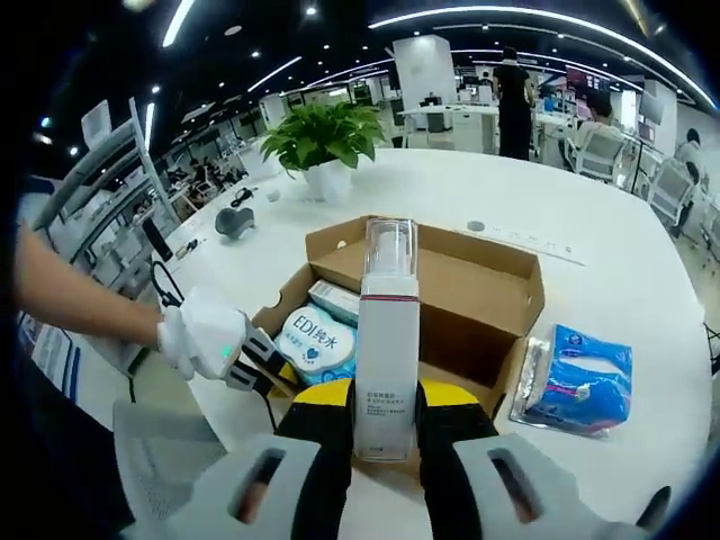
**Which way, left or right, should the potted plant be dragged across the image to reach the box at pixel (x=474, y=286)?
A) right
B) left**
A

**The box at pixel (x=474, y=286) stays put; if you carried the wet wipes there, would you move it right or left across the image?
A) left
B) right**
B

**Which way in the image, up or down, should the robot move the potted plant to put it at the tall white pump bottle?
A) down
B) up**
A

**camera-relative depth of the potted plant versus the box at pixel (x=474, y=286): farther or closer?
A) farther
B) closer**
A

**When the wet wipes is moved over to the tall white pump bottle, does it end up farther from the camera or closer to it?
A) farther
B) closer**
B

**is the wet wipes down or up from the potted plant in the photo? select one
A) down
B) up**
A

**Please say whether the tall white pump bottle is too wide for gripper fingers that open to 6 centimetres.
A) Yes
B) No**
B

